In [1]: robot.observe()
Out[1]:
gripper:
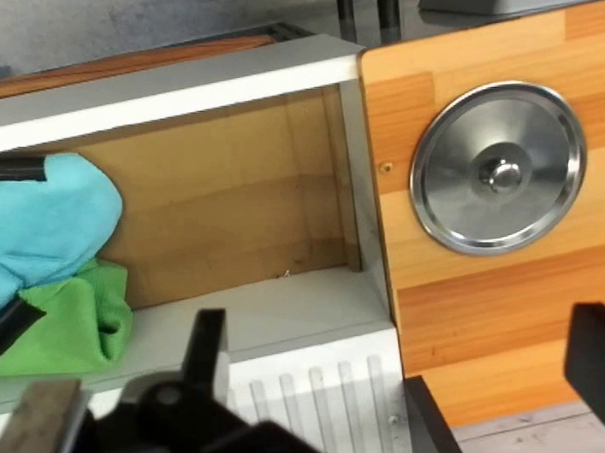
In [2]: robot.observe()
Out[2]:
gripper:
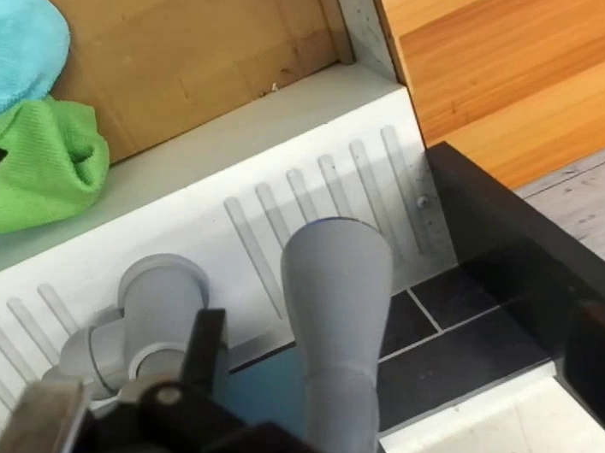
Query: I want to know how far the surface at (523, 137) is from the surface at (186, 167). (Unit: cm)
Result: Approximately 18.8 cm
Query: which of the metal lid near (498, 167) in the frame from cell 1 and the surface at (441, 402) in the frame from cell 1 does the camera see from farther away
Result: The surface at (441, 402) in the frame from cell 1
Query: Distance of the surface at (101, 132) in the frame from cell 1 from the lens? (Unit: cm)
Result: Approximately 40.1 cm
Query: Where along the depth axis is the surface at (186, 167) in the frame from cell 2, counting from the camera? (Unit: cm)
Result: Approximately 35.2 cm
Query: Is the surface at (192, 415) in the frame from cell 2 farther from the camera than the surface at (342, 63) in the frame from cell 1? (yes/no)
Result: No
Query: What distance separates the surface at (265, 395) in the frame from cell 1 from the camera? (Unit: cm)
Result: Approximately 38.1 cm
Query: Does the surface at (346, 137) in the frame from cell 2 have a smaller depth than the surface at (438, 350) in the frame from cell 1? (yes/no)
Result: Yes
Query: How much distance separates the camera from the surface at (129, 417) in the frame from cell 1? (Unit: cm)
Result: Approximately 11.0 cm
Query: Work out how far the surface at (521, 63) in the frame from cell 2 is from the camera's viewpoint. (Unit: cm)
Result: Approximately 33.8 cm
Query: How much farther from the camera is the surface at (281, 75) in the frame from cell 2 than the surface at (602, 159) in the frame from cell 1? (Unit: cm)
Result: 5.4 cm
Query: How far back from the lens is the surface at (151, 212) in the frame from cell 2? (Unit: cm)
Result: Approximately 32.9 cm
